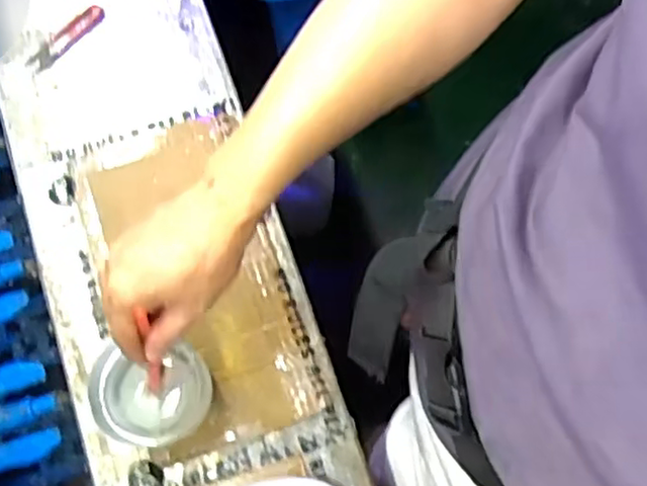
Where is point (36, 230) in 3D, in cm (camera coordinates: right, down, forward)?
(-28.0, -1.2, 66.3)

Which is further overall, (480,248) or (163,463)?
(163,463)

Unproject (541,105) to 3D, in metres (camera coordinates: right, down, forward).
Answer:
(0.111, -0.070, 0.346)

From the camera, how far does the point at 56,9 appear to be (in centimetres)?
71.8

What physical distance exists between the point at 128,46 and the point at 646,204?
0.603 meters

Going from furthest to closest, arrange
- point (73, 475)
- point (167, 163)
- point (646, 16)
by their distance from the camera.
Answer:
point (73, 475) > point (167, 163) > point (646, 16)

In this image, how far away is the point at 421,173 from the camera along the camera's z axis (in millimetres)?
1359

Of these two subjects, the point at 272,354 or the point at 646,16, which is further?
the point at 272,354

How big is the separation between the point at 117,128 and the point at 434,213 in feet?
1.385

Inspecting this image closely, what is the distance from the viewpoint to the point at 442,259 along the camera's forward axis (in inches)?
15.01

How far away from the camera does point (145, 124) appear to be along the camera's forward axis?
687 millimetres

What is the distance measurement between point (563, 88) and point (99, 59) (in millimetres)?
523

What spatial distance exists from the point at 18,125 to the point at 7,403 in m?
0.276

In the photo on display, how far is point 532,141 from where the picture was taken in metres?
0.339

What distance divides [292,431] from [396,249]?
29.1 cm

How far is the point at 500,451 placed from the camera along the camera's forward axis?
32.2 centimetres

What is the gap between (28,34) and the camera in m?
0.712

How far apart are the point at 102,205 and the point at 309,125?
1.074 ft

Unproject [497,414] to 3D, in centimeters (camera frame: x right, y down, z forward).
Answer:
(8.4, 8.3, 32.7)

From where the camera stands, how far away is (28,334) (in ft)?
2.791

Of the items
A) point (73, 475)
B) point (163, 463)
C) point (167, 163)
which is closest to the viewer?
point (163, 463)

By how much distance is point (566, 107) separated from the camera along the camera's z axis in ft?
1.104

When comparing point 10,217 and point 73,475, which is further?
point 10,217
